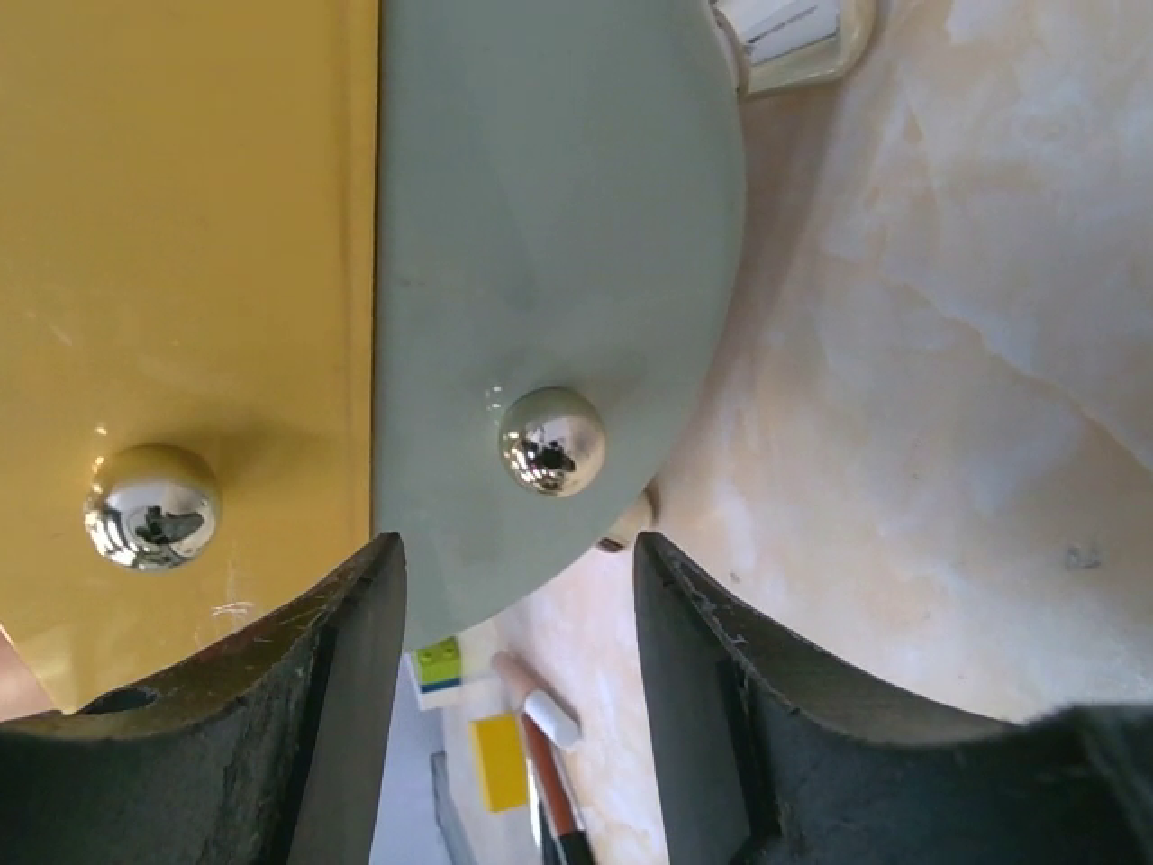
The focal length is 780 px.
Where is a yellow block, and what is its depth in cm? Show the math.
Pixel: (494, 730)
Edges: (491, 718), (509, 808)
Size in the image = √((509 - 491)² + (808 - 718)²) = 92 px
Physical size ≈ 5.0 cm
Distance = focal length × physical size / size in the image = 780 × 5.0 / 92 = 42.4 cm
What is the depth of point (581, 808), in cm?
36.2
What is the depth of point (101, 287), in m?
0.115
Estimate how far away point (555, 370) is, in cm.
16.0
